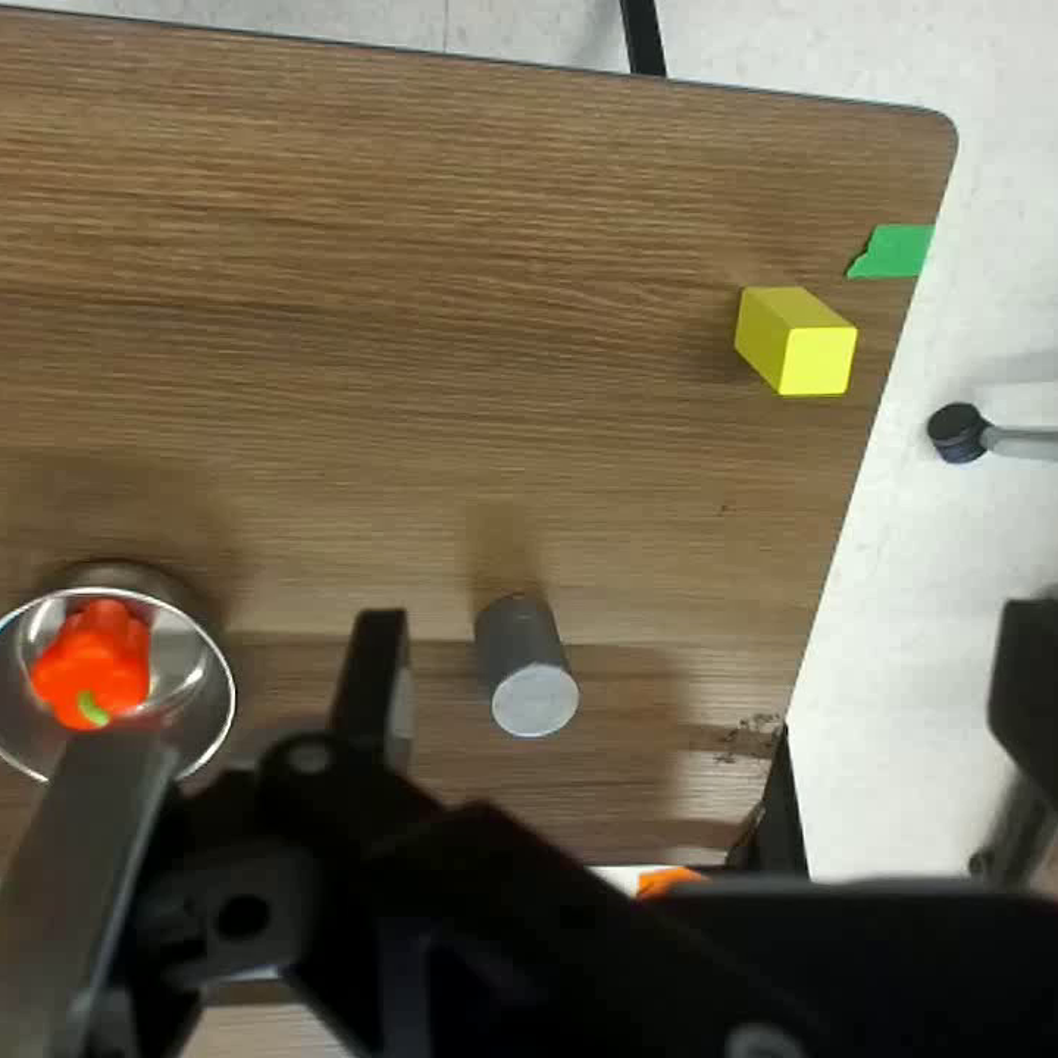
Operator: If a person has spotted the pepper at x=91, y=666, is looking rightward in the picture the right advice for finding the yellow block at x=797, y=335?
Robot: Yes.
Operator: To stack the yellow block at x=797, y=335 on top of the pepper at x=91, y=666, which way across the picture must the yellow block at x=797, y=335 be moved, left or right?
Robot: Left.
